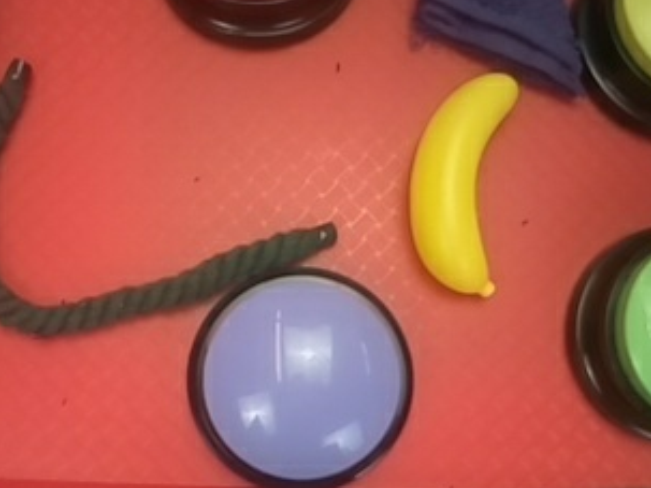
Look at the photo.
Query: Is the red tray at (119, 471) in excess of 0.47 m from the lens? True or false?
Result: False.
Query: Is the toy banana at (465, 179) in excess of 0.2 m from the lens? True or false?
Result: True.
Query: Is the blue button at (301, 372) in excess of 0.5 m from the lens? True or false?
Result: False.
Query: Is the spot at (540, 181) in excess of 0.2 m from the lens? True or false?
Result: True.
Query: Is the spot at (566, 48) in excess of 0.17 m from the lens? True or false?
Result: True.
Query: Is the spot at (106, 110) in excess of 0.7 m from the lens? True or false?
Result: False.
